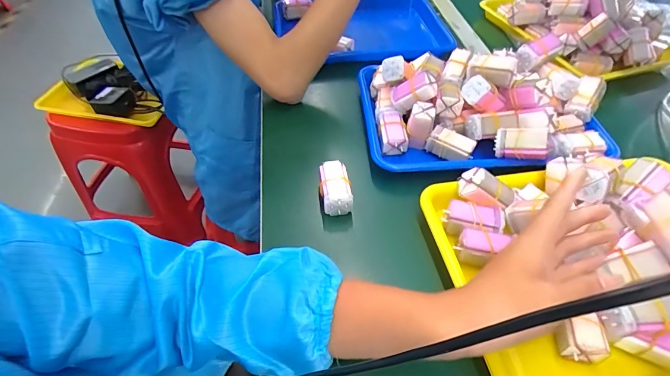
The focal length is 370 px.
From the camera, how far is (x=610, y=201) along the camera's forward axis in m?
0.405

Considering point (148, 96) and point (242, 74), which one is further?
point (148, 96)

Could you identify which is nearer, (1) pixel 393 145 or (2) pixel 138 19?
(1) pixel 393 145

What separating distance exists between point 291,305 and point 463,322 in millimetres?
131

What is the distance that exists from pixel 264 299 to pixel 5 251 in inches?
6.79

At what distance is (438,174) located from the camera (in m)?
0.489

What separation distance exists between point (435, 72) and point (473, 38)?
309 mm

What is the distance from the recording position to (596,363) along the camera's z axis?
33.0 cm

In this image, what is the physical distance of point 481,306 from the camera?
0.895 ft

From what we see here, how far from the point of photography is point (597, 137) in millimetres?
502

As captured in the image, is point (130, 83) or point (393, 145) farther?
point (130, 83)

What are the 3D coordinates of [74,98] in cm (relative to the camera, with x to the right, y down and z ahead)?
(-72.1, -24.9, 102.5)

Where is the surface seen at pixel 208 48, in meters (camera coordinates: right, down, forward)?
(-0.205, -0.226, 0.600)

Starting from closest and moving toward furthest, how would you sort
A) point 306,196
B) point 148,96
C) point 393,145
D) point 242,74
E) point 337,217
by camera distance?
1. point 337,217
2. point 393,145
3. point 242,74
4. point 306,196
5. point 148,96

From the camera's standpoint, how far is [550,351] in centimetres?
33.8

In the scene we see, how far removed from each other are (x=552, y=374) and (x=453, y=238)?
155mm

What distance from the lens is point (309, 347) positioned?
0.287 metres

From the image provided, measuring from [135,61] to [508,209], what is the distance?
673 mm

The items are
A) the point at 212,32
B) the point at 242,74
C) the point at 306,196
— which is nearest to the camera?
the point at 212,32

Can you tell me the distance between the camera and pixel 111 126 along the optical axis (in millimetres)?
971

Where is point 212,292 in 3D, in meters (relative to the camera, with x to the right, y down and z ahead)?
(-0.104, 0.089, 0.313)

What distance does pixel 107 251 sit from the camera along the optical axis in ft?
0.932

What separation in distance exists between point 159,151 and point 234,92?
0.487m
